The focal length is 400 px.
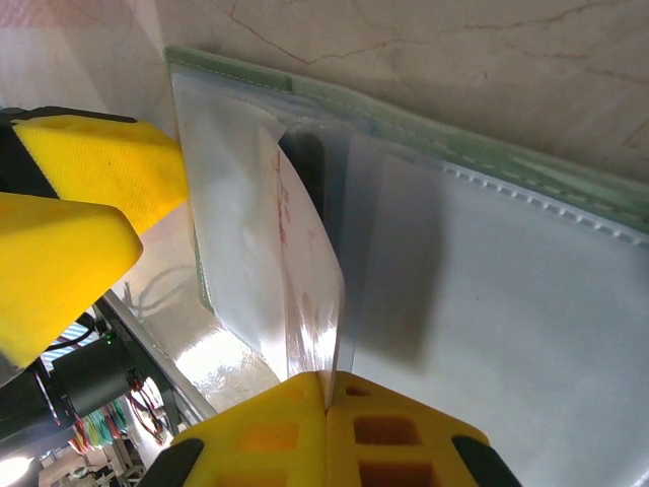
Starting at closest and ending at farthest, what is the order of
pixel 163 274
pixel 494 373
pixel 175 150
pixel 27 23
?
pixel 494 373 < pixel 175 150 < pixel 163 274 < pixel 27 23

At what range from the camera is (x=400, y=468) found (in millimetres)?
59

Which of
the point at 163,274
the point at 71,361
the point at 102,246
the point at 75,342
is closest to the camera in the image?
the point at 102,246

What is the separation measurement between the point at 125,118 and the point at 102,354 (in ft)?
1.008

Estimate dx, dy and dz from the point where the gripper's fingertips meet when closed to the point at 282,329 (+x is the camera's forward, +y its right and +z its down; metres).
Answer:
(0.025, -0.013, -0.010)

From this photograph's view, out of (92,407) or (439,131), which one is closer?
(439,131)

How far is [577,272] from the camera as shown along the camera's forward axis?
5.6 cm

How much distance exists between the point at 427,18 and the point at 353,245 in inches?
1.79

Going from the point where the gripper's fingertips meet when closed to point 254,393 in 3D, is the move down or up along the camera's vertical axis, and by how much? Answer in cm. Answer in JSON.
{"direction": "down", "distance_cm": 3.4}

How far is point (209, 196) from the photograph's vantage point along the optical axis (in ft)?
0.407

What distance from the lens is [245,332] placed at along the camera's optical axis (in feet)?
0.454

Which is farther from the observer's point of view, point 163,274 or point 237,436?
point 163,274

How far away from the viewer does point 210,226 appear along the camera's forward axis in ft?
0.428

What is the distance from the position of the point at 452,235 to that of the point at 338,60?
0.140ft

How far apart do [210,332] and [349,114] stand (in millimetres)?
155

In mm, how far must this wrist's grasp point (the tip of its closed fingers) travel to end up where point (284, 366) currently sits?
32

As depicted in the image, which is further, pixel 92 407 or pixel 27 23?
pixel 92 407

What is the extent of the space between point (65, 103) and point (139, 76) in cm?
13.9

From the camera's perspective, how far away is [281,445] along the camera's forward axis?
66 millimetres

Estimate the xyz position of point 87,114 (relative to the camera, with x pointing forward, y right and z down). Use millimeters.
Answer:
(148, -87, -49)

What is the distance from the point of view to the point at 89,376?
0.366 metres

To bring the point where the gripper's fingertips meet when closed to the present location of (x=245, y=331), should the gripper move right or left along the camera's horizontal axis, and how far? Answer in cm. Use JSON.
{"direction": "left", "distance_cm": 2.7}

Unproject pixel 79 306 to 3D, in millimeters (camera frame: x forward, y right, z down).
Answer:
(96, -58, 15)

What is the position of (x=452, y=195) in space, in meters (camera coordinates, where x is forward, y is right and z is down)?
(0.066, 0.022, -0.008)

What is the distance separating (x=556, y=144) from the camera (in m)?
0.057

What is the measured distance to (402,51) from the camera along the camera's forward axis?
70 millimetres

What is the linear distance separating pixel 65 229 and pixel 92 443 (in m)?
0.896
